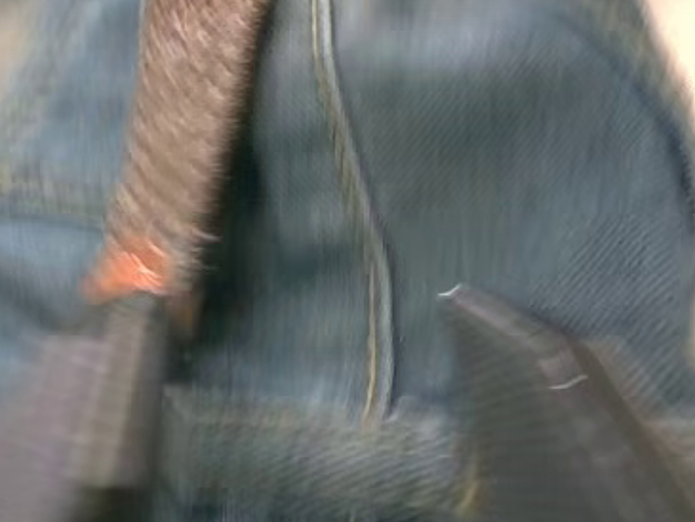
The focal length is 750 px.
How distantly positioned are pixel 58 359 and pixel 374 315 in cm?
5.2

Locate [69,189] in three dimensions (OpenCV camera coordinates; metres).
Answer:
(-0.047, -0.012, 0.124)

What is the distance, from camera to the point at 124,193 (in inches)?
4.68

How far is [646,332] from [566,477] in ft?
0.14

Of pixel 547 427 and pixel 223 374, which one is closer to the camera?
pixel 547 427

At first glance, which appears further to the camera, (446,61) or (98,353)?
(446,61)

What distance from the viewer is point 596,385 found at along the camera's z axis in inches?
2.78

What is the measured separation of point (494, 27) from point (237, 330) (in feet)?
0.19

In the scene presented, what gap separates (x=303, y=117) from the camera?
117 mm

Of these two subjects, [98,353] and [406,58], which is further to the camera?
[406,58]

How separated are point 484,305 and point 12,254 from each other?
7.7 centimetres

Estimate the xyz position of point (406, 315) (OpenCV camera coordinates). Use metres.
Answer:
(0.008, 0.008, 0.106)

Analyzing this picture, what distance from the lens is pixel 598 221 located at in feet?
0.35

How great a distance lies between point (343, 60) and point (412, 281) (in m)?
0.04

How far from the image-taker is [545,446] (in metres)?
0.07

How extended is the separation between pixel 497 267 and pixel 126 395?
0.06 m

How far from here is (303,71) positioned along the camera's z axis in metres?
0.12

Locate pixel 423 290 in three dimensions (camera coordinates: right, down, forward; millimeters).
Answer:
(10, 4, 107)

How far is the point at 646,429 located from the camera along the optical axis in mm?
67

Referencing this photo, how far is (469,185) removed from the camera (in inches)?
4.36

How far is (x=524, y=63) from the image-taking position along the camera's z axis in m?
0.11
